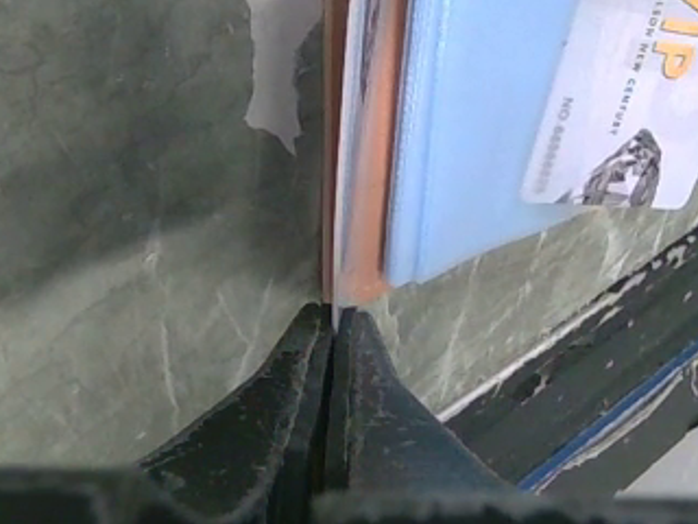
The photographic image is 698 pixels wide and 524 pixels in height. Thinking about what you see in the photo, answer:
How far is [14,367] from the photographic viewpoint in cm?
15.6

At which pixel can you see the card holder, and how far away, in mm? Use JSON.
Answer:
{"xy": [498, 66], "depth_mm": 174}

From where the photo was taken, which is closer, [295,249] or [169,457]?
[169,457]

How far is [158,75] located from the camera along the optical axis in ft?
0.474

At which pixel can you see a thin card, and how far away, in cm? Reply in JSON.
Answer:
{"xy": [358, 112], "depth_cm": 16.7}

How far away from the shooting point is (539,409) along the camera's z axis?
27.8cm

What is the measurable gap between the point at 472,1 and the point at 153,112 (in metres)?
0.063

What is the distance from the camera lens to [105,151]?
0.478 ft

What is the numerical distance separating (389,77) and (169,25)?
0.047 m

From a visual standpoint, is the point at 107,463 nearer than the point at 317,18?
No

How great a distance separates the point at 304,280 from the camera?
188mm

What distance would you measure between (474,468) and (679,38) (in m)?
0.153

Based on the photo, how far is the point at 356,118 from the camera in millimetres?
167

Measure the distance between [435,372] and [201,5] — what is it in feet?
0.419

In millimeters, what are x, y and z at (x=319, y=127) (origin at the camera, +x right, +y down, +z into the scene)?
(-6, -27, 170)

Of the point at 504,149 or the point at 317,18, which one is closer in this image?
the point at 317,18

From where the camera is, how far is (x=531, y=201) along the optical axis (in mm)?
205

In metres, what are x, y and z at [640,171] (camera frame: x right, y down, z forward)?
(0.075, -0.023, 0.218)

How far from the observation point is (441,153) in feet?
0.587
